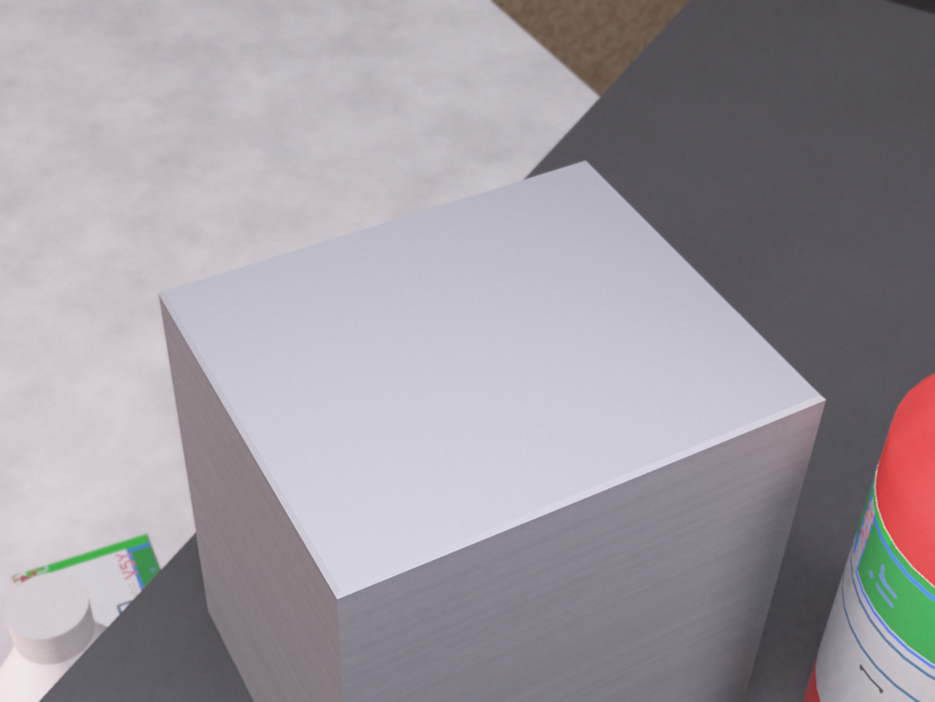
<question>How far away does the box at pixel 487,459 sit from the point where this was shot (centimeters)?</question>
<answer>22.7cm.</answer>
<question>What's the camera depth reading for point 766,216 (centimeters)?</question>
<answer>It's 42.6cm away.</answer>
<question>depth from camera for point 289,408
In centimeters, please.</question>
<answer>The camera is 23.4cm from point 289,408.</answer>
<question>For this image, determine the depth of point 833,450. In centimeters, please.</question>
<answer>Depth: 35.8cm.</answer>
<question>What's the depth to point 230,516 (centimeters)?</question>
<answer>It's about 26.0cm away.</answer>
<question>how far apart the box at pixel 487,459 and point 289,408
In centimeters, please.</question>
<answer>It comes to 3.3cm.</answer>
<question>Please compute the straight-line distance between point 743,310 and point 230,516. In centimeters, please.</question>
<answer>Around 18.3cm, point to point.</answer>
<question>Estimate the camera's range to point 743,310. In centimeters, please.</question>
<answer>Depth: 39.5cm.</answer>
